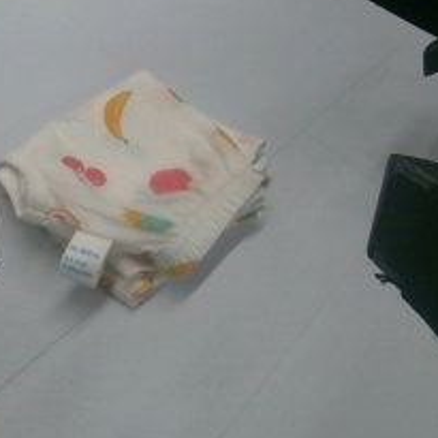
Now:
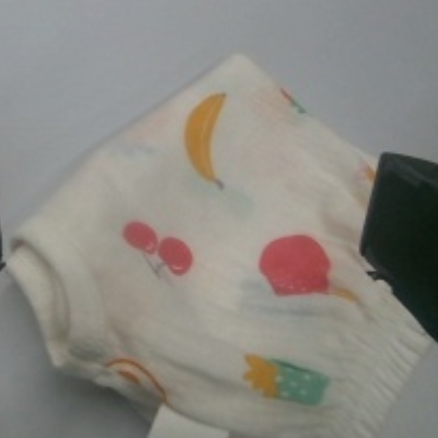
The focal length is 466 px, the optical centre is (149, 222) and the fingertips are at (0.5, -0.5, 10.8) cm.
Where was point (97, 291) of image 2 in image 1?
[43, 179]
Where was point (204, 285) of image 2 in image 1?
[111, 190]
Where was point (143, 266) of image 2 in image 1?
[73, 175]
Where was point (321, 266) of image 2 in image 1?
[185, 180]
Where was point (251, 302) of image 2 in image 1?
[139, 198]
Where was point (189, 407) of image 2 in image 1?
[92, 229]
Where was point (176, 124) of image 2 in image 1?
[98, 108]
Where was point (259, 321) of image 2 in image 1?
[142, 205]
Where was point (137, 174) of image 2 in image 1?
[73, 133]
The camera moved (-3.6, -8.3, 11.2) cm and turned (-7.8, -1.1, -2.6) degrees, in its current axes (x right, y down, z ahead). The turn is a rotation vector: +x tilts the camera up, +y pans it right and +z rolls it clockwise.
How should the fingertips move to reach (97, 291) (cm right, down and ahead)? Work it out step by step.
Same point in image 1: (43, 179)
Lens distortion: small
With the camera's turn undone = (43, 179) rotated by (7.8, 1.1, 2.6) degrees = (54, 109)
Parallax in y = 109 - 291 = -182 px
Pixels from centre = 109 - 222 = -113 px
Depth = (focal length * move down - pixels from centre * move ahead) / parallax = (466 * (-8.3) - (-113) * 11.2) / (-182) = (-3867.8 - (-1265.6)) / (-182) = -2602.2 / (-182) = 14.3 cm
Right of the camera = (x - centre x) * depth / focal length = (97 - 149) * 14.3 / 466 = -1.6 cm
Down from the camera = (y - centre y) * depth / focal length = (291 - 222) * 14.3 / 466 = 2.1 cm
From the fingertips = (right, down, depth) - fingertips = (-1.6, 2.1, 14.3) - (0.5, -0.5, 10.8) = (-2.1, 2.6, 3.5) cm
Would closing now pinch that exact spot? no
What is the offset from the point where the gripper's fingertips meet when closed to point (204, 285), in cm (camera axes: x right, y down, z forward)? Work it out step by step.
Same point in image 1: (111, 190)
Lens distortion: small
With the camera's turn undone = (111, 190) rotated by (7.8, 1.1, 2.6) degrees = (122, 124)
Parallax in y = 124 - 285 = -161 px
Pixels from centre = 124 - 222 = -98 px
Depth = (focal length * move down - pixels from centre * move ahead) / parallax = (466 * (-8.3) - (-98) * 11.2) / (-161) = (-3867.8 - (-1097.6)) / (-161) = -2770.2 / (-161) = 17.2 cm
Right of the camera = (x - centre x) * depth / focal length = (204 - 149) * 17.2 / 466 = 2.0 cm
Down from the camera = (y - centre y) * depth / focal length = (285 - 222) * 17.2 / 466 = 2.3 cm
From the fingertips = (right, down, depth) - fingertips = (2.0, 2.3, 17.2) - (0.5, -0.5, 10.8) = (1.5, 2.8, 6.4) cm
Would closing now pinch that exact spot? no
